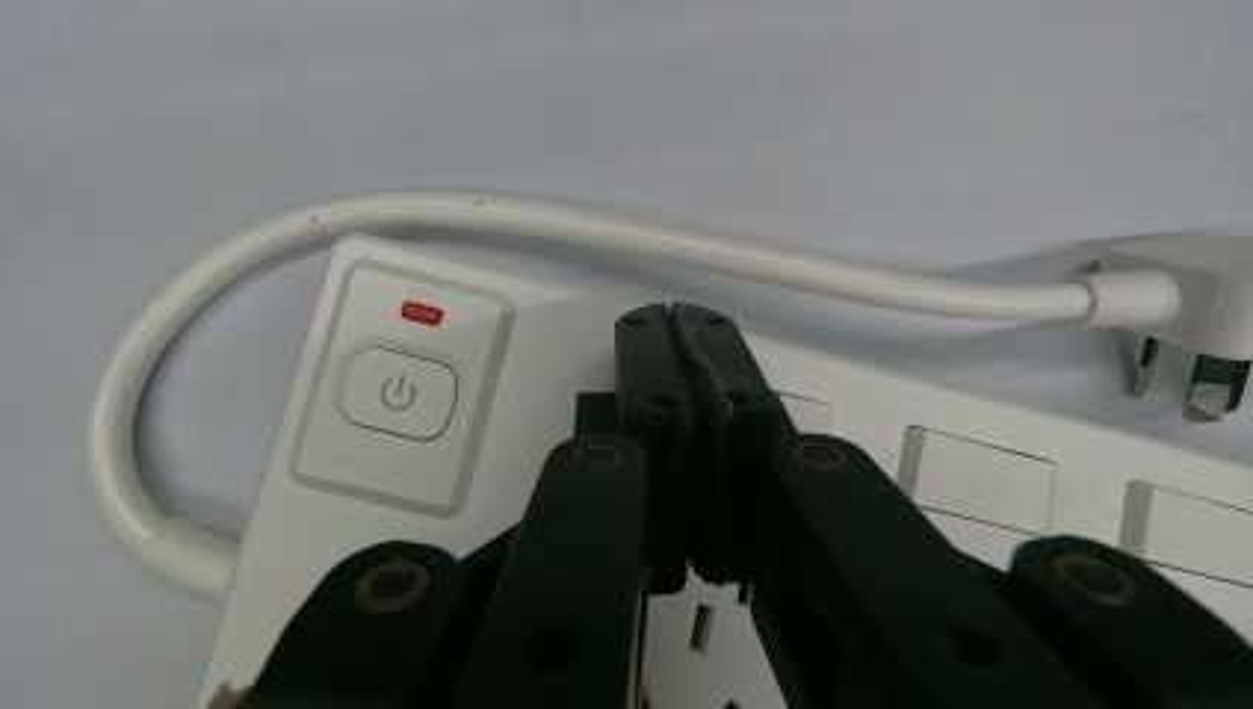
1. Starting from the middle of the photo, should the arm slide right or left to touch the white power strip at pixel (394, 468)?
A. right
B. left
B
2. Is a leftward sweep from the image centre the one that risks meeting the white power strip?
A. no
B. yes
B
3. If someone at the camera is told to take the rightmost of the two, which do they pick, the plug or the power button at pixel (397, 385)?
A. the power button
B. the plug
B
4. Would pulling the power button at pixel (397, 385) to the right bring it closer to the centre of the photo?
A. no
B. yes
B
